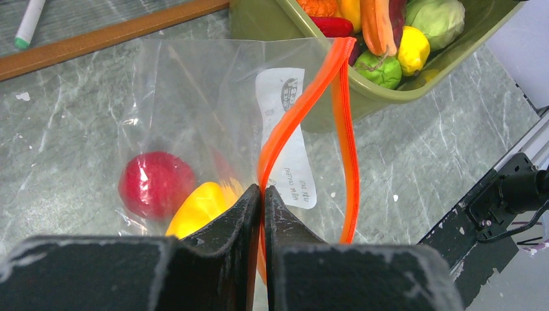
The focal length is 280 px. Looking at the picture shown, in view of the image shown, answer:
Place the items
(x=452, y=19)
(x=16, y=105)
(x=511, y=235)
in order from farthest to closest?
(x=511, y=235), (x=452, y=19), (x=16, y=105)

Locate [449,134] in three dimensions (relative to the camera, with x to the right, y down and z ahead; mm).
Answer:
(314, -41, 494)

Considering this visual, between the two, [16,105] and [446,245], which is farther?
[446,245]

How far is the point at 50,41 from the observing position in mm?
339

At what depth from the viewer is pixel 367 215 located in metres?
0.404

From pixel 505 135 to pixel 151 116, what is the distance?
0.633 m

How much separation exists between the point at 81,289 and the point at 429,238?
0.482 metres

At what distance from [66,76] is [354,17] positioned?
15.08 inches

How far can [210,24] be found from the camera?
413 mm

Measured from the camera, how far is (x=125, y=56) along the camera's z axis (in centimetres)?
36.4

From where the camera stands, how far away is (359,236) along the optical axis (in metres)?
0.391

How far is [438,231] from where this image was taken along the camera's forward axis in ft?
1.413

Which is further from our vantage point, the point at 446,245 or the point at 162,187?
the point at 446,245

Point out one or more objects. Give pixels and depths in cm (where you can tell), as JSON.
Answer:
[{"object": "orange zipper", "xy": [304, 103]}, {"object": "red fruit", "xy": [155, 183], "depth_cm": 27.3}]

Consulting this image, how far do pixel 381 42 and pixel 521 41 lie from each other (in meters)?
0.476

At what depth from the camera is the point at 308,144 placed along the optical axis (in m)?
0.406

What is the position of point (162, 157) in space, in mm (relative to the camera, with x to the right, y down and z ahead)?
(-116, 0, 291)

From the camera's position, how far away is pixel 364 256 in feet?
0.110
